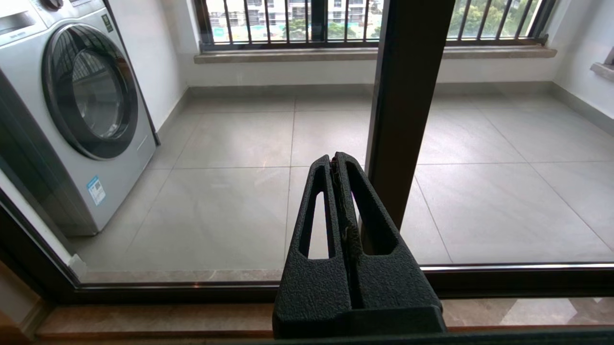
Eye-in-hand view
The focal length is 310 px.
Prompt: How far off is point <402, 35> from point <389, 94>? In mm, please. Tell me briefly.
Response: The Euclidean distance from point <389, 94> to point <402, 35> measures 106 mm.

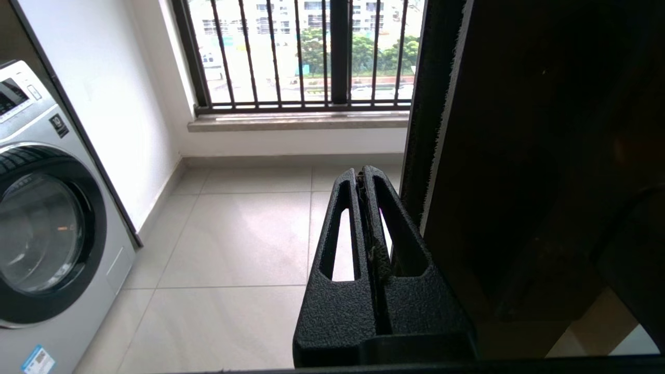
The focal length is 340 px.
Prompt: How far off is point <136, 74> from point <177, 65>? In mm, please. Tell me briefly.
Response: The Euclidean distance from point <177, 65> to point <136, 74> measures 212 mm.

